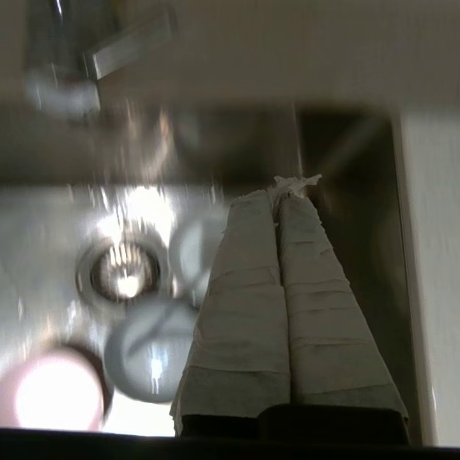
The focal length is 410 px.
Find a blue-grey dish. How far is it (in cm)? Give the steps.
Pixel: (147, 351)
Edge pixels: (134, 399), (159, 296)
Size in pixels = √((159 − 134)² + (399 − 296)²) = 106 px
Real size ≈ 12.1 cm
Depth = focal length × real size ÷ size in pixels = 410 × 12.1 ÷ 106 = 46.8 cm
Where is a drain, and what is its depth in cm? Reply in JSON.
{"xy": [121, 274], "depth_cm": 50.1}
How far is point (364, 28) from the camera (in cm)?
33.3
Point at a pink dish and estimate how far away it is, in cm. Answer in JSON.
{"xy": [45, 393], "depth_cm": 46.5}
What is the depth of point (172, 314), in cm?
49.1
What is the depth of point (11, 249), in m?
0.492
